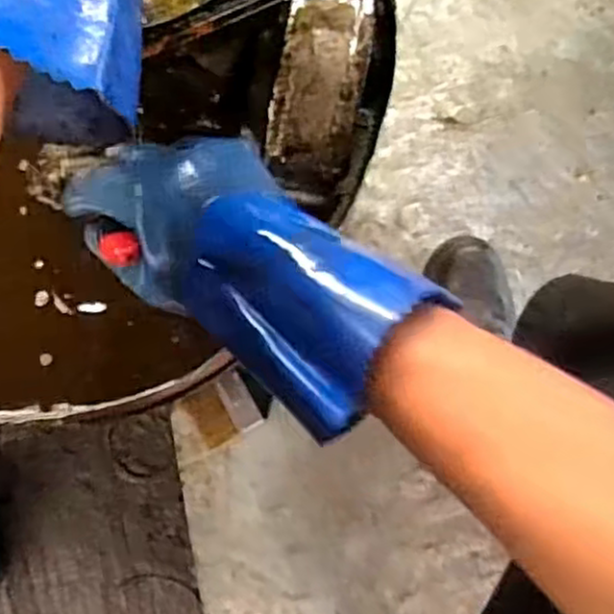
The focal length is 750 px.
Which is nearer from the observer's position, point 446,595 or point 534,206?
point 446,595

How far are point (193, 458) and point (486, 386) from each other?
0.574 meters

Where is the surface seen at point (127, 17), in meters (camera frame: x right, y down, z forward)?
(-0.069, -0.111, 0.278)

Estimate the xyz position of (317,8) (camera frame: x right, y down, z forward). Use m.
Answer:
(0.007, -0.207, 0.510)

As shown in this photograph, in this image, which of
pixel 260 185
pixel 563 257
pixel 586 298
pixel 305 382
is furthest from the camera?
pixel 563 257

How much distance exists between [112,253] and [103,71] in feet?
0.435

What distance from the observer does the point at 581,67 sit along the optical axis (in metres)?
0.988

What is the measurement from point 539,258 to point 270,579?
49.8cm

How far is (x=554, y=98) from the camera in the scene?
980 mm

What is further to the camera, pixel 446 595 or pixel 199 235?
pixel 446 595

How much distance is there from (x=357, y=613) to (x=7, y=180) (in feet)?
1.979

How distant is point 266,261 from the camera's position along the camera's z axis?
36.0 cm

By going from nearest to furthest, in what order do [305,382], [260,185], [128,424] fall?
[305,382]
[260,185]
[128,424]

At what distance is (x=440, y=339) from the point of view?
34.5 cm

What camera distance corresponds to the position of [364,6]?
0.515m

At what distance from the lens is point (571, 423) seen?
305 millimetres

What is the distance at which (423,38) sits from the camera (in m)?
0.952

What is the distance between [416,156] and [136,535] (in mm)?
559

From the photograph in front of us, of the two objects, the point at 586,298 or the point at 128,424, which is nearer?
the point at 586,298

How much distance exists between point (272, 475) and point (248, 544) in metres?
0.081

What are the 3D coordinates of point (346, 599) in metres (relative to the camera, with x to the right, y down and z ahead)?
(0.042, 0.324, 0.853)

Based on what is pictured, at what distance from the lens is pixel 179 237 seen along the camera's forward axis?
0.367m

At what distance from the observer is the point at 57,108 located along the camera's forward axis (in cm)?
30.1
